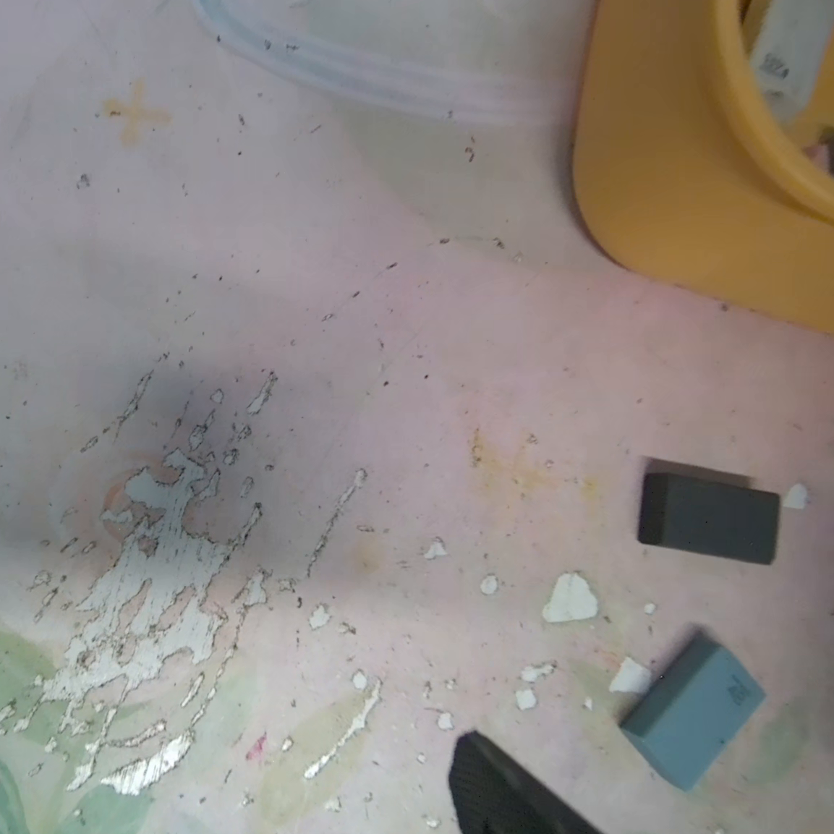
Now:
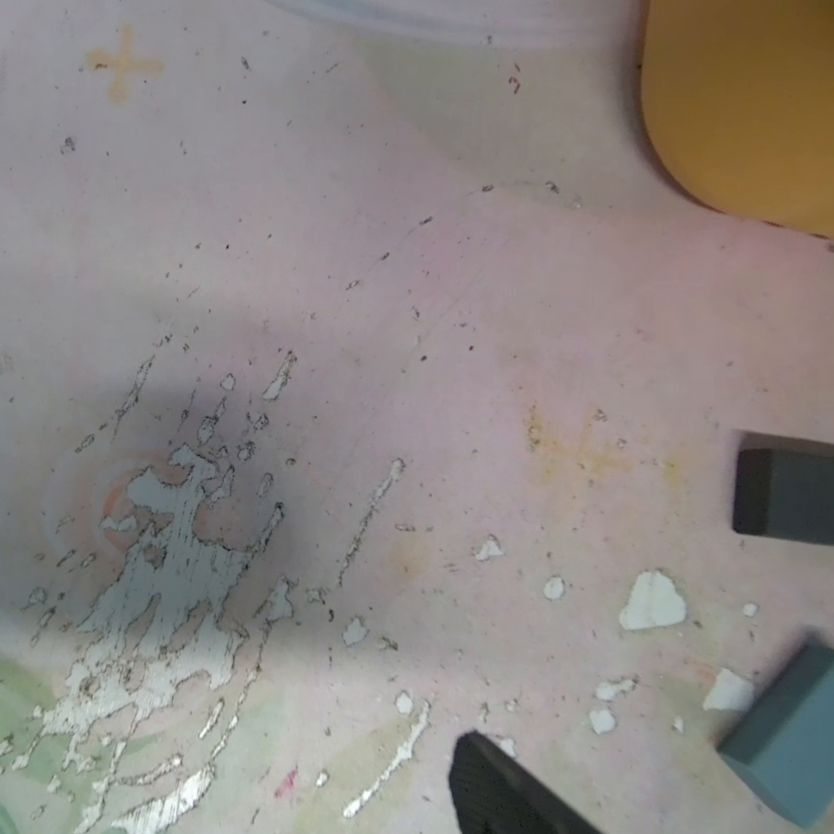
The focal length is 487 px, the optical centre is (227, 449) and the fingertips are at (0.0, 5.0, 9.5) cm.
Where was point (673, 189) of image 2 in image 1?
[597, 251]
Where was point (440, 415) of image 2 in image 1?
[398, 433]
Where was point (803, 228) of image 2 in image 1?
[702, 291]
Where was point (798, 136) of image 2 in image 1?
[685, 220]
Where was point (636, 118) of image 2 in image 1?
[568, 189]
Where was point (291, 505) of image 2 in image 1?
[268, 505]
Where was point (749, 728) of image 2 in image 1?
[645, 707]
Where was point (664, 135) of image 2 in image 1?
[590, 206]
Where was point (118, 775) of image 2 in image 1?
[108, 738]
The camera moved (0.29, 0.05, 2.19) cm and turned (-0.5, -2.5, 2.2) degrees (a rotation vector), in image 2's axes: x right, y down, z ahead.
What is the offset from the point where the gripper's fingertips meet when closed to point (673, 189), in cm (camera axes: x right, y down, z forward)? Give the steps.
Same point in image 1: (597, 251)
Lens distortion: small
Without the rotation = (597, 251) rotated by (0.5, 2.5, -2.2) degrees = (625, 224)
Shift in x = 625 - 673 = -48 px
Pixels from centre = 625 - 227 = 398 px
Depth = (focal length * move right - pixels from centre * move ahead) / shift = (487 * 0.29 - 398 * 2.19) / (-48) = (141.23 - 871.62) / (-48) = -730.39 / (-48) = 15.2 cm
Right of the camera: about 13.9 cm
Down from the camera: about -7.6 cm
From the fingertips = (right, down, depth) - fingertips = (13.9, -7.6, 15.2) - (0.0, 5.0, 9.5) = (13.9, -12.6, 5.7) cm
Between the fingers? no
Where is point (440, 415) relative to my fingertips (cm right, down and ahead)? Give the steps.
Same point in image 1: (398, 433)
Lens distortion: small
Without the rotation = (398, 433) rotated by (0.5, 2.5, -2.2) degrees = (421, 421)
Shift in x = 421 - 440 = -19 px
Pixels from centre = 421 - 227 = 194 px
Depth = (focal length * move right - pixels from centre * move ahead) / shift = (487 * 0.29 - 194 * 2.19) / (-19) = (141.23 - 424.86) / (-19) = -283.63 / (-19) = 14.9 cm
Right of the camera = (x - centre x) * depth / focal length = (440 - 227) * 14.9 / 487 = 6.5 cm
Down from the camera = (y - centre y) * depth / focal length = (415 - 449) * 14.9 / 487 = -1.0 cm
From the fingertips = (right, down, depth) - fingertips = (6.5, -1.0, 14.9) - (0.0, 5.0, 9.5) = (6.5, -6.0, 5.4) cm
Between the fingers? no
